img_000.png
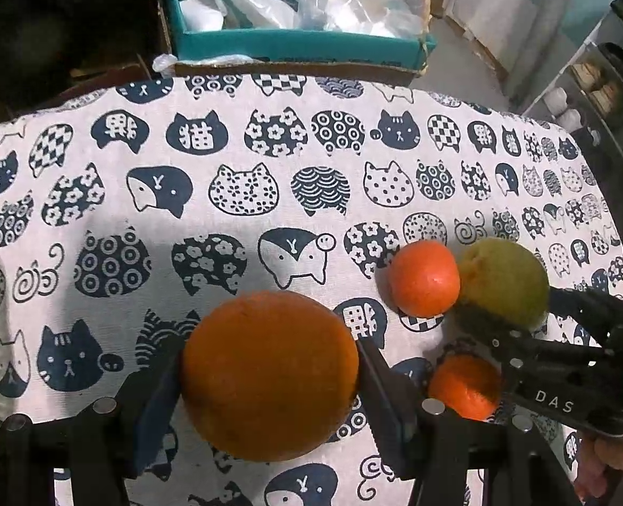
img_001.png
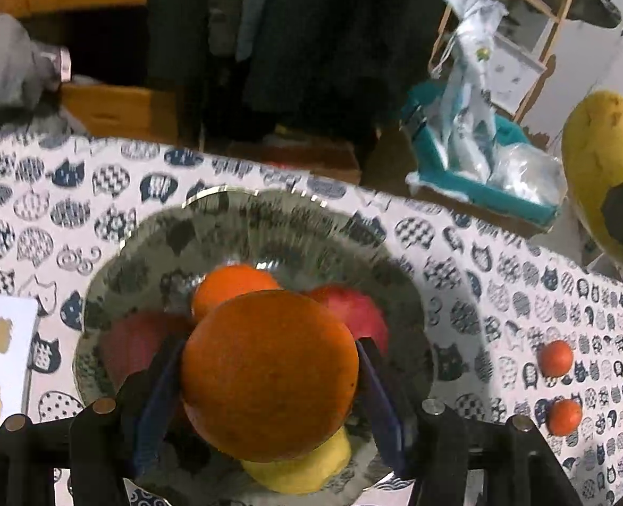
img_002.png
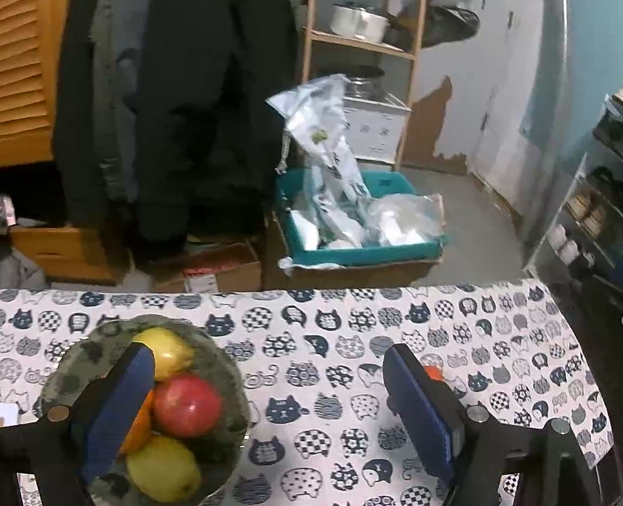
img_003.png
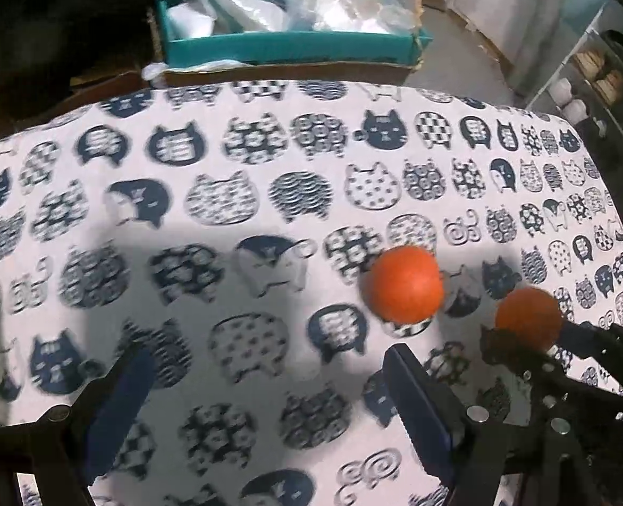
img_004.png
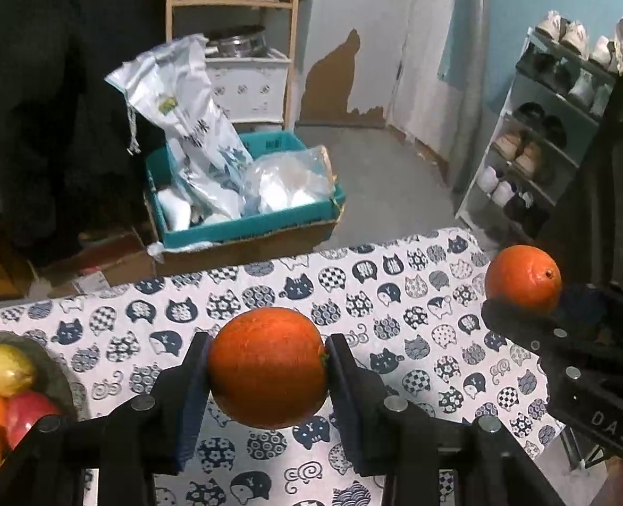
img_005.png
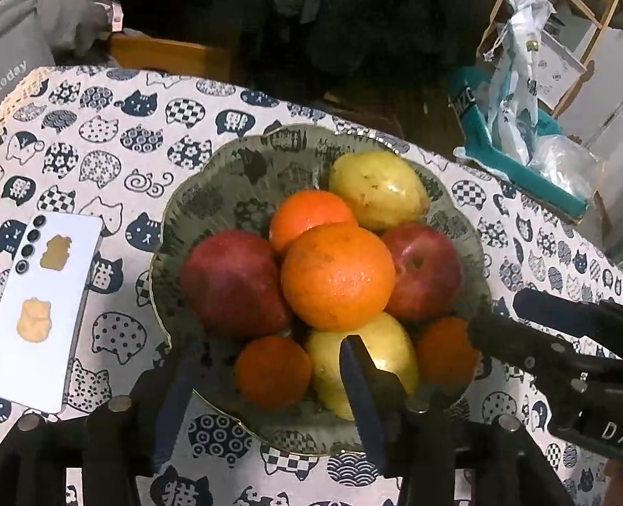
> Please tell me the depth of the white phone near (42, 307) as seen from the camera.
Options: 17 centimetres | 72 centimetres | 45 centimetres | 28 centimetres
17 centimetres
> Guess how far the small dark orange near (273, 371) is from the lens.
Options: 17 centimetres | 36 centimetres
17 centimetres
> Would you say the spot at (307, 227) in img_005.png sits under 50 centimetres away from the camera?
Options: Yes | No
Yes
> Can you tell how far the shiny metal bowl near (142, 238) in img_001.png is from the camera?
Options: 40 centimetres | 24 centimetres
24 centimetres
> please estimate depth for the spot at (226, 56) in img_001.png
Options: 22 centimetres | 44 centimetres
44 centimetres
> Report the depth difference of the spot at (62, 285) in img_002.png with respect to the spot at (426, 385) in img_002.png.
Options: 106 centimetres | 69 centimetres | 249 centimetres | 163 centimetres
69 centimetres
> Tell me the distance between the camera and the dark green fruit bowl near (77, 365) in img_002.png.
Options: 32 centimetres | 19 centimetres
32 centimetres
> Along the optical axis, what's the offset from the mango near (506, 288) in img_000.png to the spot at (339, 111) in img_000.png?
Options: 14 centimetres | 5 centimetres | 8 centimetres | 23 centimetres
5 centimetres
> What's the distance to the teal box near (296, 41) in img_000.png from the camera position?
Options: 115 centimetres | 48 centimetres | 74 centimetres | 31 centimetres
31 centimetres
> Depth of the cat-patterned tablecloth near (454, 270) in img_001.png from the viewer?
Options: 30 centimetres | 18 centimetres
30 centimetres
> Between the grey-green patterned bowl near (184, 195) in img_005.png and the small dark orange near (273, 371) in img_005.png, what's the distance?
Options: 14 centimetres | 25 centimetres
14 centimetres
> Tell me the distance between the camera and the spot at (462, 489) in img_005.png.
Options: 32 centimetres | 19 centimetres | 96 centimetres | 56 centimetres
19 centimetres
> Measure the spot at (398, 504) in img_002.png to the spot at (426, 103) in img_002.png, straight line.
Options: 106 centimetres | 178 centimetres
178 centimetres
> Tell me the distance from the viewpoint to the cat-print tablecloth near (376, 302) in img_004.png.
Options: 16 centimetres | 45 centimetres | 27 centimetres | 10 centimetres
45 centimetres
